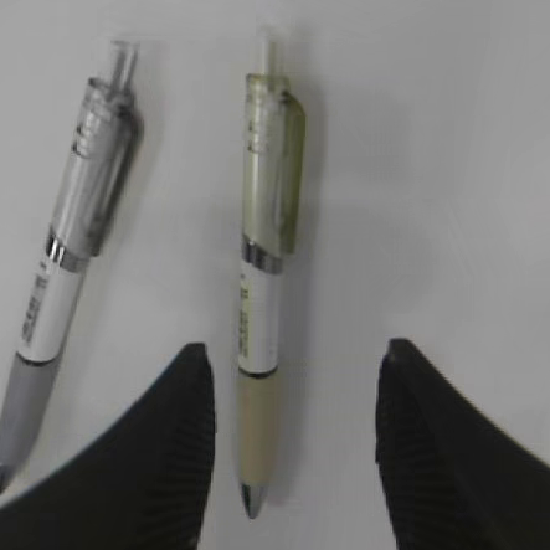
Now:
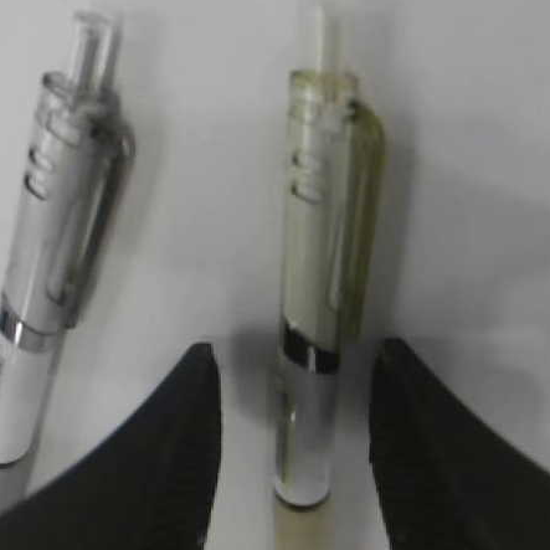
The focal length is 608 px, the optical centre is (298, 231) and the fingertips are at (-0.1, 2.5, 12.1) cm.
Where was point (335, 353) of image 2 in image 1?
[279, 259]
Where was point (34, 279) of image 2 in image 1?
[74, 216]
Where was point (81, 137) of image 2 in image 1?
[112, 117]
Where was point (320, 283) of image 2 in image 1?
[267, 209]
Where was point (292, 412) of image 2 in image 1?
[250, 303]
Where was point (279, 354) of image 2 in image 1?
[241, 260]
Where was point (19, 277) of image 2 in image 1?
[63, 214]
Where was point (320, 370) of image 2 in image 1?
[270, 272]
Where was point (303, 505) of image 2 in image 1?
[259, 373]
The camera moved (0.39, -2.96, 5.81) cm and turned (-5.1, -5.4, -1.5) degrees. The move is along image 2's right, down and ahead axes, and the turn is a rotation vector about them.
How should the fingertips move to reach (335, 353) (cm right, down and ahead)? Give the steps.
Same point in image 1: (279, 259)
Lens distortion: small
With the camera's turn undone = (279, 259) rotated by (5.1, 5.4, 1.5) degrees = (336, 205)
Parallax in y = 205 − 353 = -148 px
Pixels from centre = 205 − 231 = -26 px
Depth = (focal length × move down − pixels from centre × move ahead) / parallax = (608 × (-2.96) − (-26) × 5.81) / (-148) = (-1799.68 − (-151.06)) / (-148) = -1648.62 / (-148) = 11.1 cm
Right of the camera = (x − centre x) × depth / focal length = (335 − 298) × 11.1 / 608 = 0.7 cm
Down from the camera = (y − centre y) × depth / focal length = (353 − 231) × 11.1 / 608 = 2.2 cm
From the fingertips = (right, down, depth) − fingertips = (0.7, 2.2, 11.1) − (-0.1, 2.5, 12.1) = (0.8, -0.3, -1.0) cm
Between the fingers? yes
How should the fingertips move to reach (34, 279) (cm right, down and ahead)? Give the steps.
Same point in image 1: (74, 216)
Lens distortion: small
With the camera's turn undone = (74, 216) rotated by (5.1, 5.4, 1.5) degrees = (137, 158)
Parallax in y = 158 − 279 = -121 px
Pixels from centre = 158 − 231 = -73 px
Depth = (focal length × move down − pixels from centre × move ahead) / parallax = (608 × (-2.96) − (-73) × 5.81) / (-121) = (-1799.68 − (-424.13)) / (-121) = -1375.55 / (-121) = 11.4 cm
Right of the camera = (x − centre x) × depth / focal length = (34 − 298) × 11.4 / 608 = -5.0 cm
Down from the camera = (y − centre y) × depth / focal length = (279 − 231) × 11.4 / 608 = 0.9 cm
From the fingertips = (right, down, depth) − fingertips = (-5.0, 0.9, 11.4) − (-0.1, 2.5, 12.1) = (-4.9, -1.6, -0.7) cm
Between the fingers? maybe
